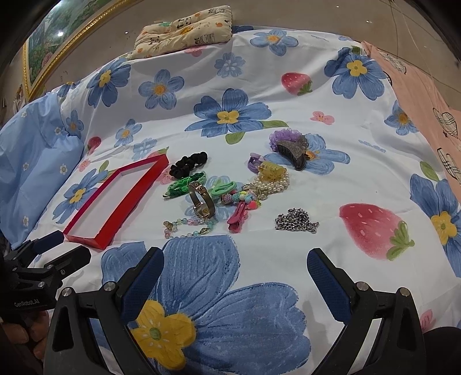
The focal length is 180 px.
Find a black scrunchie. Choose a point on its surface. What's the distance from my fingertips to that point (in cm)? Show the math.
Where the fingertips would meet: at (235, 246), depth ~ 12.9 cm
Black scrunchie: at (181, 170), depth ~ 36.0 cm
Forward = object depth - fingertip depth = 36.0 - 12.9 = 23.1 cm
Right of the fingertips ~ -11.2 cm
Down from the fingertips ~ -9.5 cm
Total distance = sqrt(forward**2 + right**2 + down**2) = sqrt(23.1**2 + (-11.2)**2 + (-9.5)**2) = 27.4 cm
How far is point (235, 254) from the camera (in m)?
0.185
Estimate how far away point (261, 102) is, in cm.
56.6
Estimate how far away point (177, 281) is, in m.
0.171
